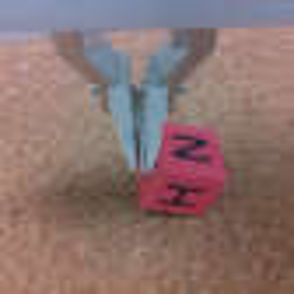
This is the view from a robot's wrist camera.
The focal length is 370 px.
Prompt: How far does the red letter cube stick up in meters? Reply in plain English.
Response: As it sits, the red letter cube is 0.039 metres tall.

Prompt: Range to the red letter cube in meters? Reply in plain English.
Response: From the lens, the red letter cube is about 0.180 metres away.

